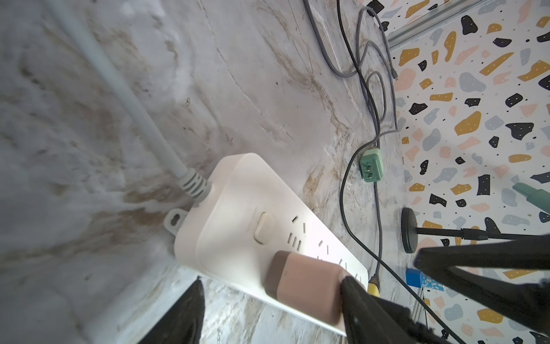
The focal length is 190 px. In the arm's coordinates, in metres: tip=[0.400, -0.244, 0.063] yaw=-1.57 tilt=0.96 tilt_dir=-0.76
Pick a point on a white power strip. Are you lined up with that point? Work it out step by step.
White power strip: at (216, 246)
Where the gripper would land if it went straight down: (252, 280)
Error right in the image ≈ -0.023 m
Error up in the image ≈ 0.020 m
Image right, in the arm's axes = (cos(yaw), sin(yaw)) = (cos(-1.57), sin(-1.57)) = (0.001, -1.000)
Image up, in the arm's axes = (-sin(yaw), cos(yaw)) = (1.000, 0.001)
Move = error right × image right + error up × image up = -0.023 × (0.001, -1.000) + 0.020 × (1.000, 0.001) = (0.020, 0.023) m
Target = tip + move = (0.400, -0.244) + (0.020, 0.023) = (0.420, -0.221) m
Length of the move = √(0.020² + 0.023²) = 0.030 m
Lined up (within 0.02 m)? 0.030 ≥ 0.02, so no
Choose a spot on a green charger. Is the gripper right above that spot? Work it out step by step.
Green charger: at (371, 165)
Where the gripper would land if it went straight down: (252, 280)
Error right in the image ≈ 0.250 m
Error up in the image ≈ 0.104 m
Image right, in the arm's axes = (cos(yaw), sin(yaw)) = (cos(-1.57), sin(-1.57)) = (0.001, -1.000)
Image up, in the arm's axes = (-sin(yaw), cos(yaw)) = (1.000, 0.001)
Move = error right × image right + error up × image up = 0.250 × (0.001, -1.000) + 0.104 × (1.000, 0.001) = (0.104, -0.250) m
Target = tip + move = (0.400, -0.244) + (0.104, -0.250) = (0.504, -0.494) m
Length of the move = √(0.104² + (-0.250)²) = 0.271 m
Lined up (within 0.02 m)? 0.271 ≥ 0.02, so no
